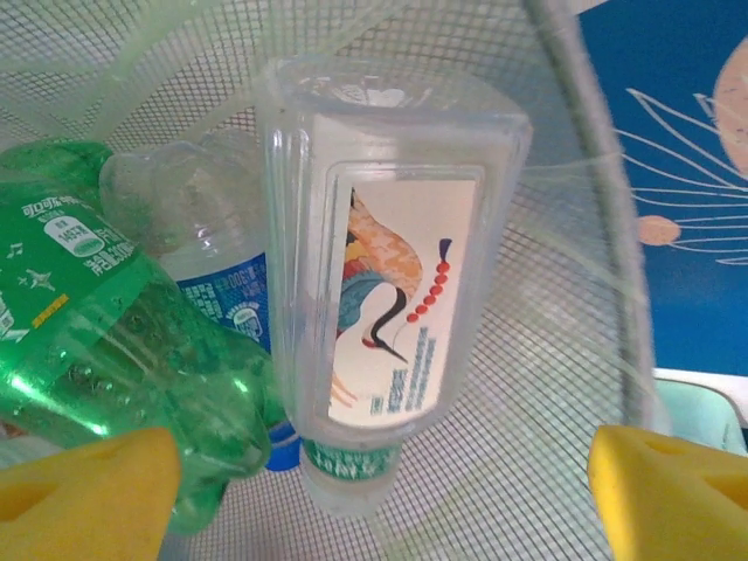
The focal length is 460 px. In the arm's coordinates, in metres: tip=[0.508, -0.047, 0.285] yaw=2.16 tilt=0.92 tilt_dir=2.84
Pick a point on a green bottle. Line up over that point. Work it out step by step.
Green bottle: at (106, 339)
Going straight down, the gripper lands at: (228, 408)
Gap right in the picture ≈ -0.032 m
Gap up in the picture ≈ 0.022 m
Picture right, in the arm's axes = (cos(yaw), sin(yaw)) = (cos(2.16), sin(2.16)) = (-0.556, 0.831)
Picture up, in the arm's axes = (-sin(yaw), cos(yaw)) = (-0.831, -0.556)
Move = gap right × picture right + gap up × picture up = -0.032 × (-0.556, 0.831) + 0.022 × (-0.831, -0.556) = (0.000, -0.039) m
Goal = tip + move = (0.508, -0.047) + (0.000, -0.039) = (0.508, -0.086) m
Distance to move = √(0.000² + (-0.039)²) = 0.039 m
Lined up already (within 0.02 m)? 0.039 ≥ 0.02, so no
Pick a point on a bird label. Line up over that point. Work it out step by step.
Bird label: at (386, 292)
Going straight down, the gripper lands at: (228, 408)
Gap right in the picture ≈ 0.011 m
Gap up in the picture ≈ 0.032 m
Picture right, in the arm's axes = (cos(yaw), sin(yaw)) = (cos(2.16), sin(2.16)) = (-0.556, 0.831)
Picture up, in the arm's axes = (-sin(yaw), cos(yaw)) = (-0.831, -0.556)
Move = gap right × picture right + gap up × picture up = 0.011 × (-0.556, 0.831) + 0.032 × (-0.831, -0.556) = (-0.033, -0.009) m
Goal = tip + move = (0.508, -0.047) + (-0.033, -0.009) = (0.475, -0.056) m
Distance to move = √((-0.033)² + (-0.009)²) = 0.034 m
Lined up already (within 0.02 m)? 0.034 ≥ 0.02, so no
